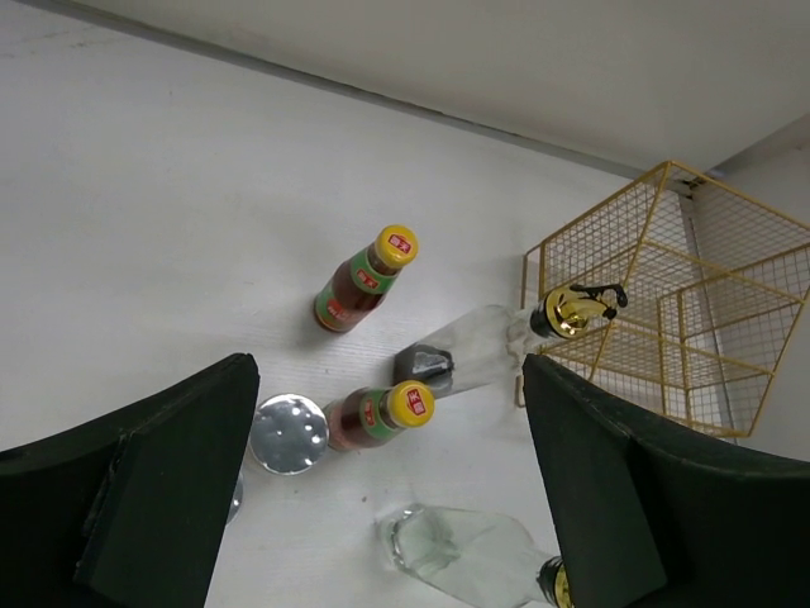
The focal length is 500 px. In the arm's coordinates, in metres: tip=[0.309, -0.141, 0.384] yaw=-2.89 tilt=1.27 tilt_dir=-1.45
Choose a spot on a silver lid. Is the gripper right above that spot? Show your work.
Silver lid: pixel (287, 431)
Spot straight below the gripper: (272, 438)
Gap right in the picture ≈ 0.011 m
Gap up in the picture ≈ 0.006 m
Picture right, in the arm's axes = (cos(yaw), sin(yaw)) = (cos(-2.89), sin(-2.89)) = (-0.969, -0.249)
Picture up, in the arm's axes = (-sin(yaw), cos(yaw)) = (0.249, -0.969)
Move = gap right · picture right + gap up · picture up = 0.011 · (-0.969, -0.249) + 0.006 · (0.249, -0.969) = (-0.009, -0.009) m
Target = tip + move = (0.309, -0.141) + (-0.009, -0.009) = (0.300, -0.150) m
Distance to move = √((-0.009)² + (-0.009)²) = 0.013 m
Lined up (within 0.02 m)? 0.013 < 0.02, so yes
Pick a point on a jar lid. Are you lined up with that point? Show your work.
Jar lid: pixel (395, 246)
Spot straight below the gripper: (272, 438)
Gap right in the picture ≈ 0.074 m
Gap up in the picture ≈ 0.143 m
Picture right, in the arm's axes = (cos(yaw), sin(yaw)) = (cos(-2.89), sin(-2.89)) = (-0.969, -0.249)
Picture up, in the arm's axes = (-sin(yaw), cos(yaw)) = (0.249, -0.969)
Move = gap right · picture right + gap up · picture up = 0.074 · (-0.969, -0.249) + 0.143 · (0.249, -0.969) = (-0.036, -0.157) m
Target = tip + move = (0.309, -0.141) + (-0.036, -0.157) = (0.273, -0.298) m
Distance to move = √((-0.036)² + (-0.157)²) = 0.161 m
Lined up (within 0.02 m)? 0.161 ≥ 0.02, so no
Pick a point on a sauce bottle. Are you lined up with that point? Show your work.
Sauce bottle: pixel (361, 281)
Spot straight below the gripper: (272, 438)
Gap right in the picture ≈ 0.065 m
Gap up in the picture ≈ 0.134 m
Picture right, in the arm's axes = (cos(yaw), sin(yaw)) = (cos(-2.89), sin(-2.89)) = (-0.969, -0.249)
Picture up, in the arm's axes = (-sin(yaw), cos(yaw)) = (0.249, -0.969)
Move = gap right · picture right + gap up · picture up = 0.065 · (-0.969, -0.249) + 0.134 · (0.249, -0.969) = (-0.030, -0.146) m
Target = tip + move = (0.309, -0.141) + (-0.030, -0.146) = (0.279, -0.287) m
Distance to move = √((-0.030)² + (-0.146)²) = 0.149 m
Lined up (within 0.02 m)? 0.149 ≥ 0.02, so no
